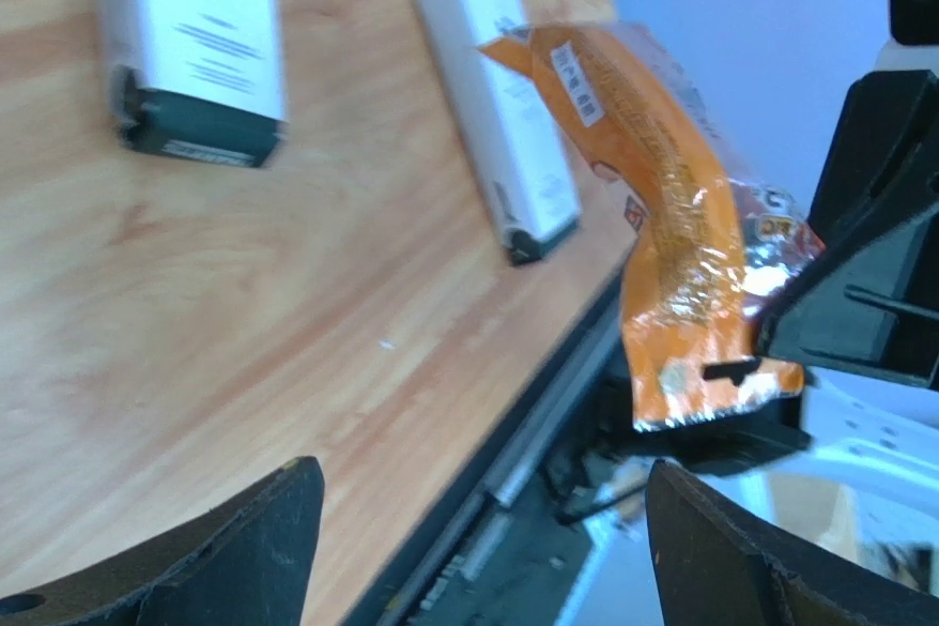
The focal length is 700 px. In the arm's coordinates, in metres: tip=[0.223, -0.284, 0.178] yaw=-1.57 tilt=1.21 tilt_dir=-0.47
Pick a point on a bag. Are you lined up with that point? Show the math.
Bag: at (668, 239)
Where the gripper would land if lowered straight down: (127, 467)
Error right in the picture ~ 0.061 m
Error up in the picture ~ 0.066 m
Picture right, in the arm's axes = (cos(yaw), sin(yaw)) = (cos(-1.57), sin(-1.57)) = (0.001, -1.000)
Picture up, in the arm's axes = (-sin(yaw), cos(yaw)) = (1.000, 0.001)
Move = error right * picture right + error up * picture up = 0.061 * (0.001, -1.000) + 0.066 * (1.000, 0.001) = (0.066, -0.061) m
Goal = tip + move = (0.223, -0.284) + (0.066, -0.061) = (0.289, -0.345) m
Distance to move = sqrt(0.066**2 + (-0.061)**2) = 0.090 m
Lined up (within 0.02 m)? 0.090 >= 0.02, so no
